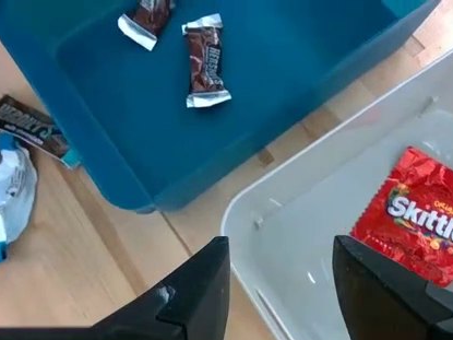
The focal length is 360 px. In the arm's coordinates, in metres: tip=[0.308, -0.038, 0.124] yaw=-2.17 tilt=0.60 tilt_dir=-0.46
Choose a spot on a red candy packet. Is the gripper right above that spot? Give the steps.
Red candy packet: pixel (429, 218)
Spot straight below the gripper: (291, 267)
Error right in the image ≈ 0.086 m
Error up in the image ≈ 0.030 m
Image right, in the arm's axes = (cos(yaw), sin(yaw)) = (cos(-2.17), sin(-2.17)) = (-0.564, -0.826)
Image up, in the arm's axes = (-sin(yaw), cos(yaw)) = (0.826, -0.564)
Move = error right · image right + error up · image up = 0.086 · (-0.564, -0.826) + 0.030 · (0.826, -0.564) = (-0.024, -0.088) m
New position = tip + move = (0.308, -0.038) + (-0.024, -0.088) = (0.284, -0.126) m
Distance to move = √((-0.024)² + (-0.088)²) = 0.091 m
Lined up (within 0.02 m)? 0.091 ≥ 0.02, so no
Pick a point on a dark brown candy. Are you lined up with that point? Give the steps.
Dark brown candy: pixel (209, 93)
Spot straight below the gripper: (291, 267)
Error right in the image ≈ -0.056 m
Error up in the image ≈ 0.119 m
Image right, in the arm's axes = (cos(yaw), sin(yaw)) = (cos(-2.17), sin(-2.17)) = (-0.564, -0.826)
Image up, in the arm's axes = (-sin(yaw), cos(yaw)) = (0.826, -0.564)
Move = error right · image right + error up · image up = -0.056 · (-0.564, -0.826) + 0.119 · (0.826, -0.564) = (0.130, -0.021) m
New position = tip + move = (0.308, -0.038) + (0.130, -0.021) = (0.438, -0.059) m
Distance to move = √(0.130² + (-0.021)²) = 0.132 m
Lined up (within 0.02 m)? 0.132 ≥ 0.02, so no
